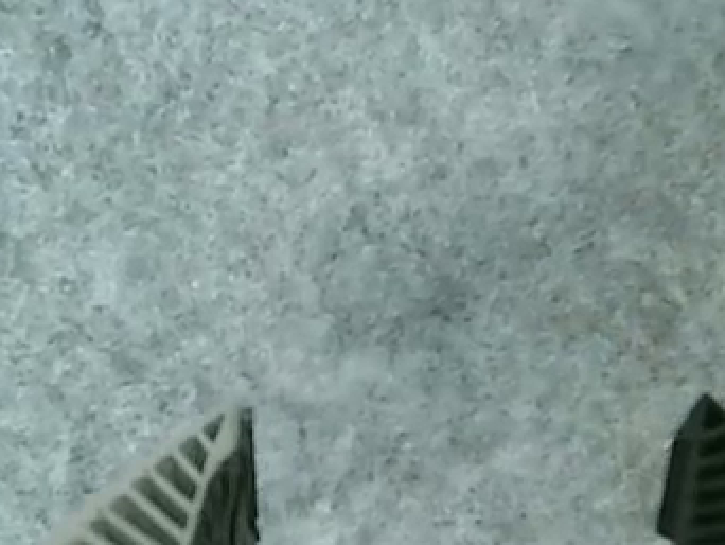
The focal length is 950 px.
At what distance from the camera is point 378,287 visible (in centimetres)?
17.5

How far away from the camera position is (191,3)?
15.6 cm

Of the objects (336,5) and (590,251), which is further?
(590,251)

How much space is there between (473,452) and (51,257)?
0.287 ft

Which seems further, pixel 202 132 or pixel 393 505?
pixel 393 505

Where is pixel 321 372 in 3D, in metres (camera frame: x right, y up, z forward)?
(-0.008, -0.019, 0.177)

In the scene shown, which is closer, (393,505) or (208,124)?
(208,124)

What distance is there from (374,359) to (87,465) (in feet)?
0.18

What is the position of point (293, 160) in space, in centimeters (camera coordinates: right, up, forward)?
(-1.2, 1.9, 16.5)

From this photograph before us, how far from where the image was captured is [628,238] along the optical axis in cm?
18.1

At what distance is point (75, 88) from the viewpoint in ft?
0.51

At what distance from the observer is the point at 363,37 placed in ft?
0.53

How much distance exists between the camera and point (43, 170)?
0.16 metres

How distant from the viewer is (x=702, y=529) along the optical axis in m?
0.09

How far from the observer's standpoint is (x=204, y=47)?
158 millimetres

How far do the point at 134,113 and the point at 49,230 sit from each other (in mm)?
25

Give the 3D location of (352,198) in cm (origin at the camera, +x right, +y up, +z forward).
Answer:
(-0.2, 1.3, 16.9)

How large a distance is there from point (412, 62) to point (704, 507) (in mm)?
95

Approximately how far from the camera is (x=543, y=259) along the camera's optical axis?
179 mm

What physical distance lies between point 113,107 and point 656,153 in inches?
3.81

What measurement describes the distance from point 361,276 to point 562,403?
49 millimetres
